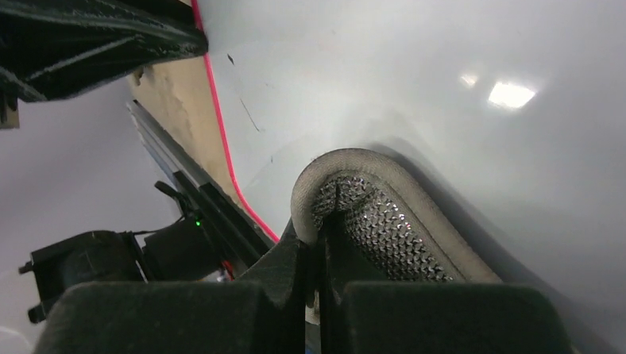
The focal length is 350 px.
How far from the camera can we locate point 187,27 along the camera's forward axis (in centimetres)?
17.4

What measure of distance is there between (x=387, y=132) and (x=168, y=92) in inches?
10.33

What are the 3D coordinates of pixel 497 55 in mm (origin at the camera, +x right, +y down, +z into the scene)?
(36, -24, 67)

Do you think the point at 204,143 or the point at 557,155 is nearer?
the point at 557,155

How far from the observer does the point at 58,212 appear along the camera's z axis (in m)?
0.534

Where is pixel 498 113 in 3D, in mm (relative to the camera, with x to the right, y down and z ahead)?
(39, -13, 71)

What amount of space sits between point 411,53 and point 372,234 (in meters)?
0.057

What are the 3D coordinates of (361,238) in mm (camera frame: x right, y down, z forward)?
(16, 21, 115)

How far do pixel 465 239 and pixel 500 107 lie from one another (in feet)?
0.129

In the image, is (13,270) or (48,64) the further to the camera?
(13,270)

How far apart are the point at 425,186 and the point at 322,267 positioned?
0.037m

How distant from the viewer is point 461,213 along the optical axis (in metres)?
0.091

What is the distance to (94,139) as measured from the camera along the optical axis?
0.528 metres

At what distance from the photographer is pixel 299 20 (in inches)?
4.40

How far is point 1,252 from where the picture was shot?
0.508 metres

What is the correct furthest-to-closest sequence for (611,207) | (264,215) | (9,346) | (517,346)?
(9,346), (264,215), (611,207), (517,346)

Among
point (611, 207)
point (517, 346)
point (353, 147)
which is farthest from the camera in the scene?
point (353, 147)

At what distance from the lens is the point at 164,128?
0.419 m

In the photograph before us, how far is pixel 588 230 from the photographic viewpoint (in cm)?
6.6

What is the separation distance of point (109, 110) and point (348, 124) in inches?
20.74

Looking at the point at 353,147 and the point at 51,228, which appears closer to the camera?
the point at 353,147

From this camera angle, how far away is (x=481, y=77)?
2.80 inches

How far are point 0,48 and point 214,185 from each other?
0.192 metres
